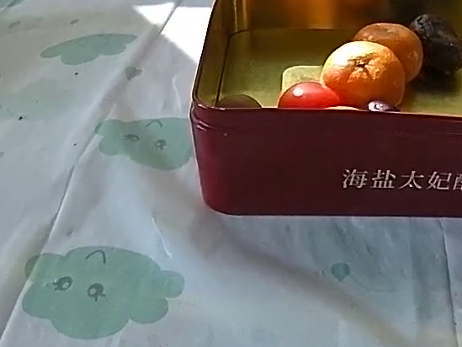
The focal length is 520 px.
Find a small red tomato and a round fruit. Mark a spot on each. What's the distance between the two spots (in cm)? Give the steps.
Small red tomato: at (305, 93), depth ≈ 23.2 cm
Round fruit: at (362, 71), depth ≈ 23.6 cm
Offset across the image ≈ 3.1 cm
Depth offset = 23.6 - 23.2 = 0.4 cm
Distance = sqrt(offset across the image^2 + depth offset^2) = sqrt(3.1^2 + 0.4^2) = 3.1 cm
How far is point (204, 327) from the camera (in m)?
0.182
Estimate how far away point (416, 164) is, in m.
0.194
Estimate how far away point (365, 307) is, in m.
0.185
